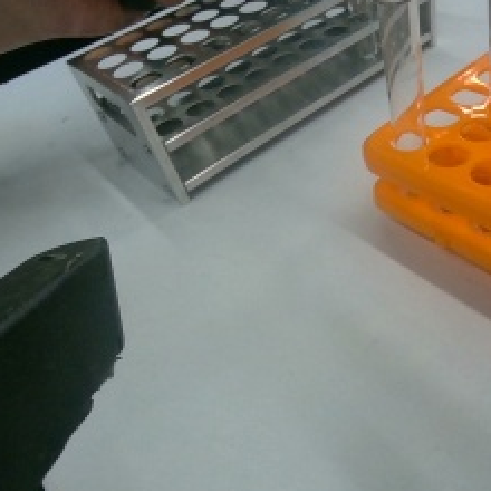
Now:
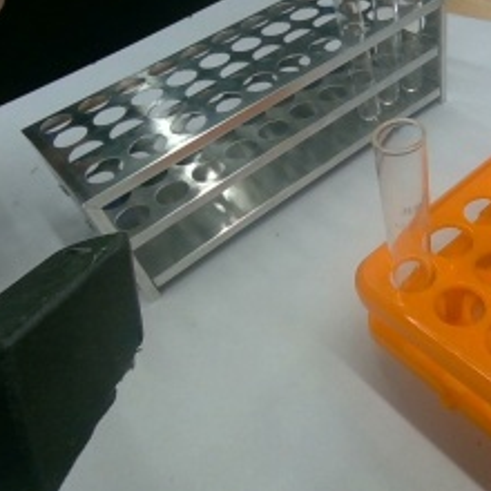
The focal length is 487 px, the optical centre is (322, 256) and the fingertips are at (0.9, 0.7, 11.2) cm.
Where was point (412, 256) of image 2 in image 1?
[411, 129]
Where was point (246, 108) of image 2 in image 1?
[263, 31]
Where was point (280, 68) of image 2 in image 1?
[290, 3]
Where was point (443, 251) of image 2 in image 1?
[435, 125]
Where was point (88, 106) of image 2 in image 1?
[125, 40]
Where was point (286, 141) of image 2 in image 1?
[297, 68]
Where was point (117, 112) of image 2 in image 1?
[151, 42]
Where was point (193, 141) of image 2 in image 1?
[220, 56]
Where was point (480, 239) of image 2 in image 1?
[465, 114]
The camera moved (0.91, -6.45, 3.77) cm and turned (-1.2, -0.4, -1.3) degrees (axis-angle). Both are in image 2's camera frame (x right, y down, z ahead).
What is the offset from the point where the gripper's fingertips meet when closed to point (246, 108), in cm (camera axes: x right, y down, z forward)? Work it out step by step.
In image 1: (263, 31)
Lens distortion: small
With the camera's turn undone = (263, 31) rotated by (1.2, 0.4, 1.3) degrees = (271, 17)
Shift in y = 17 - 108 = -91 px
Pixels from centre = 17 - 256 = -239 px
Depth = (focal length * move down - pixels from centre * move ahead) / shift = (487 * (-6.45) - (-239) * 3.77) / (-91) = (-3141.15 - (-901.03)) / (-91) = -2240.12 / (-91) = 24.6 cm
Right of the camera = (x - centre x) * depth / focal length = (246 - 322) * 24.6 / 487 = -3.8 cm
Down from the camera = (y - centre y) * depth / focal length = (108 - 256) * 24.6 / 487 = -7.5 cm
Offset = (right, down, depth) - fingertips = (-3.8, -7.5, 24.6) - (0.9, 0.7, 11.2) = (-4.7, -8.2, 13.4) cm
Would the fingertips close on that exact spot? no
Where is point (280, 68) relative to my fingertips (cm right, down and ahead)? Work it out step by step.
In image 1: (290, 3)
Lens distortion: small
With the camera's turn undone = (290, 3) rotated by (1.2, 0.4, 1.3) degrees = (299, -11)
Shift in y = -11 - 68 = -79 px
Pixels from centre = -11 - 256 = -267 px
Depth = (focal length * move down - pixels from centre * move ahead) / shift = (487 * (-6.45) - (-267) * 3.77) / (-79) = (-3141.15 - (-1006.59)) / (-79) = -2134.56 / (-79) = 27.0 cm
Right of the camera = (x - centre x) * depth / focal length = (280 - 322) * 27.0 / 487 = -2.3 cm
Down from the camera = (y - centre y) * depth / focal length = (68 - 256) * 27.0 / 487 = -10.4 cm
Offset = (right, down, depth) - fingertips = (-2.3, -10.4, 27.0) - (0.9, 0.7, 11.2) = (-3.2, -11.1, 15.8) cm
Would the fingertips close on that exact spot? no
